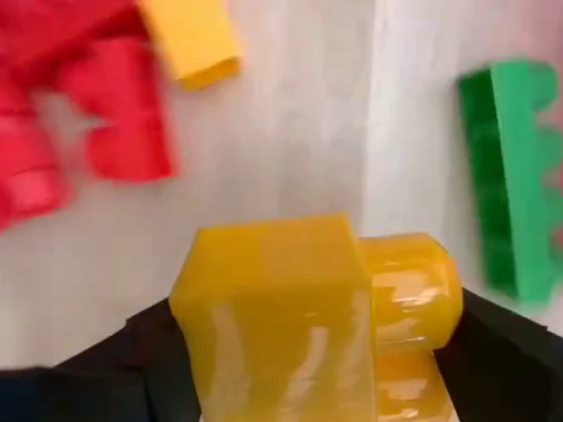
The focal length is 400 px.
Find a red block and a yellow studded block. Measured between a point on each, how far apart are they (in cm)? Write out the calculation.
Red block: pixel (108, 80), depth ≈ 17.3 cm
Yellow studded block: pixel (187, 24), depth ≈ 17.2 cm
Difference across the image ≈ 4.2 cm
Depth difference = 17.3 − 17.2 = 0.1 cm
Total distance = √(difference across the image² + depth difference²) = √(4.2² + 0.1²) = 4.2 cm
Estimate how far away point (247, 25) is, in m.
0.204
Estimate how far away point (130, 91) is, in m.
0.174
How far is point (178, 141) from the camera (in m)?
0.211
